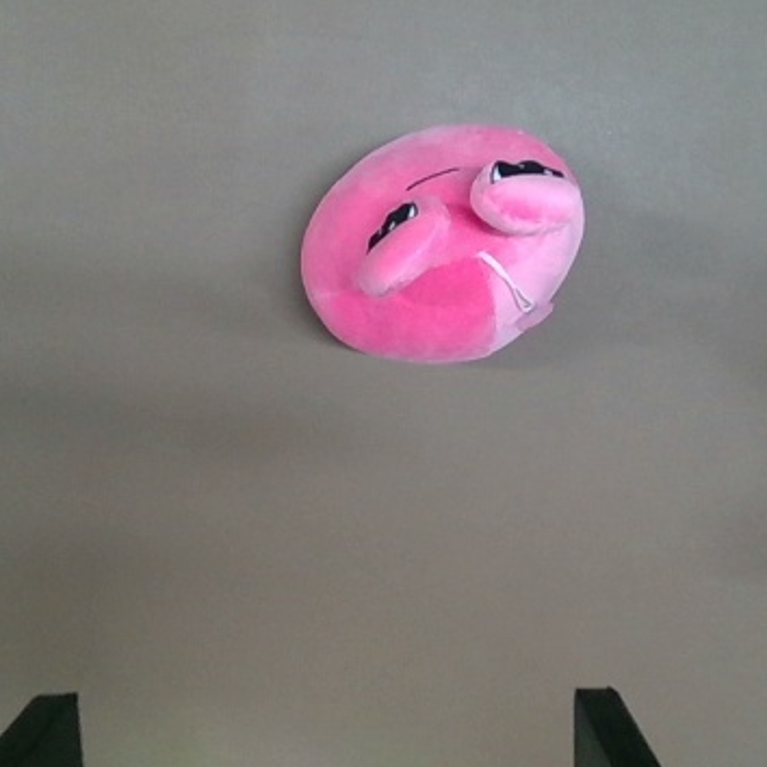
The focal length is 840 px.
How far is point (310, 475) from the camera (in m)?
0.670
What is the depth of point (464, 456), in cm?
66.8
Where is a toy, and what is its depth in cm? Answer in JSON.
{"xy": [438, 252], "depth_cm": 50.5}
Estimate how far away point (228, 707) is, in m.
0.720
